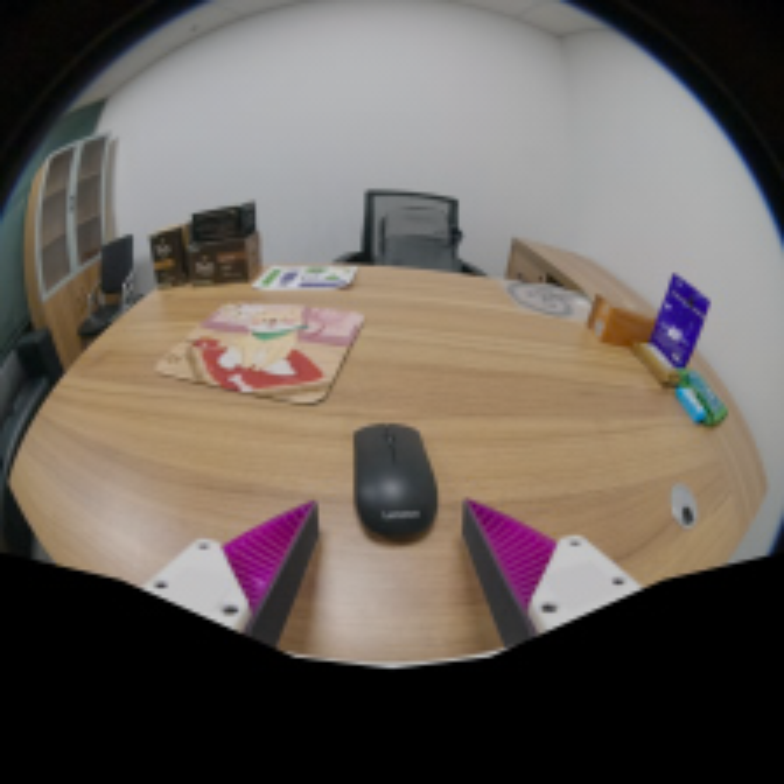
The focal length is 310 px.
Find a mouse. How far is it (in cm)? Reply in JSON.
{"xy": [397, 495], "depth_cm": 19.8}
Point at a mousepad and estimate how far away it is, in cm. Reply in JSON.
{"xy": [281, 351], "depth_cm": 36.5}
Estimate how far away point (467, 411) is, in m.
0.31
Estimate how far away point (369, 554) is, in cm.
19.2
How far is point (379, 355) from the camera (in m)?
0.38
